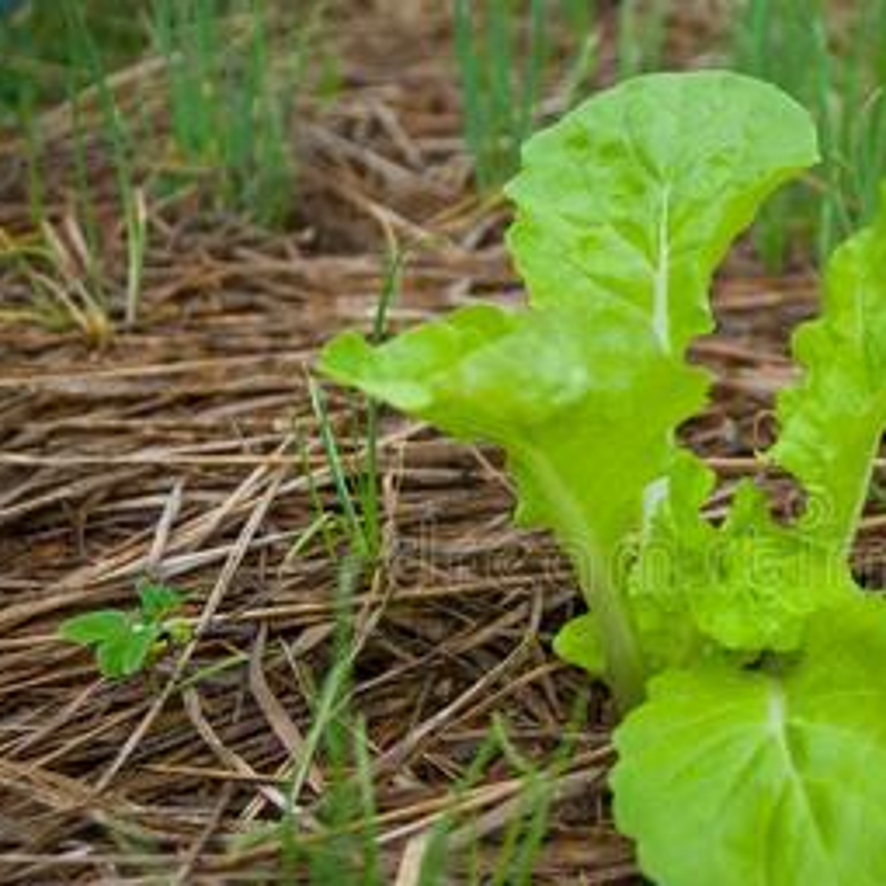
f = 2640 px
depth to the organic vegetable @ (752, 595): 0.56m
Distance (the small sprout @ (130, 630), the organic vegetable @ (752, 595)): 0.15m
